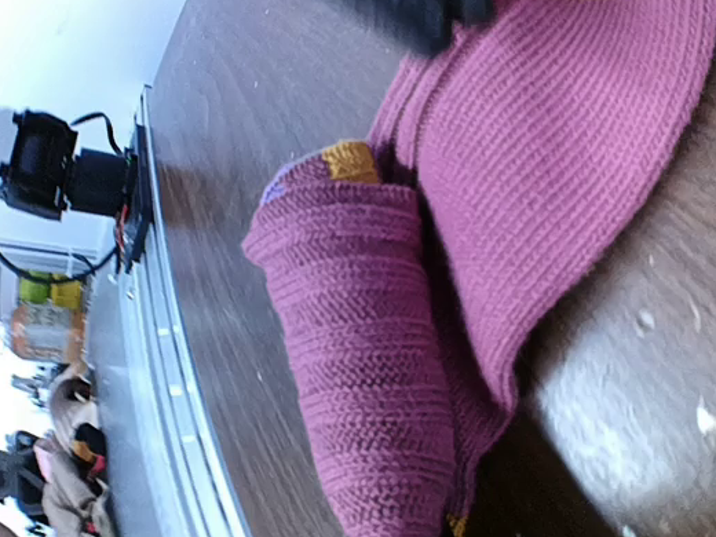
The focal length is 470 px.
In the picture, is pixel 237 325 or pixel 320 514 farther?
pixel 237 325

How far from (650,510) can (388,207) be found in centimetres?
7.5

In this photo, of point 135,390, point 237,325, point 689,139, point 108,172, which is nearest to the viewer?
point 689,139

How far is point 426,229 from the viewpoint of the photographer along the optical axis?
10.1 centimetres

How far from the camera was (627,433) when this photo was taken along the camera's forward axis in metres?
0.07

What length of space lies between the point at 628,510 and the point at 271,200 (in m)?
0.09

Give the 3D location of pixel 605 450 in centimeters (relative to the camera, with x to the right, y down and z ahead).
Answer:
(4.2, 3.1, 6.8)

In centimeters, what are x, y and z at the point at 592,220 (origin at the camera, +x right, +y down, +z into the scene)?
(3.9, -0.8, 7.1)

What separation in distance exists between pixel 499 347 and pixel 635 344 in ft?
0.08

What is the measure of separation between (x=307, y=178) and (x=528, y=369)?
0.196 ft

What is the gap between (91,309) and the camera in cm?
67.9

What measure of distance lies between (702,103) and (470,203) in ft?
0.16

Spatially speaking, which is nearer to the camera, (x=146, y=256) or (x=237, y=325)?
(x=237, y=325)

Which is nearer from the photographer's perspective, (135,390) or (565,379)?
(565,379)

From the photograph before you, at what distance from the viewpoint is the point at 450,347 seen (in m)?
0.09

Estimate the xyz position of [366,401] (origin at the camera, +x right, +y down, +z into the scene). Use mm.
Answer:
(1, 22, 75)

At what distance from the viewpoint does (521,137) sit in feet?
0.26

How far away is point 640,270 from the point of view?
6.8 cm

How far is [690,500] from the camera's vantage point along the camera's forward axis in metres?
0.05

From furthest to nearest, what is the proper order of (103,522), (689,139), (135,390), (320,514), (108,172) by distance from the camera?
(103,522), (108,172), (135,390), (320,514), (689,139)

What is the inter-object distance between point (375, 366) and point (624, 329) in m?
0.04

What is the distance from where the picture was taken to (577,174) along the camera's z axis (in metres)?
0.07

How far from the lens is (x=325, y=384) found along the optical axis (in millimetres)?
79
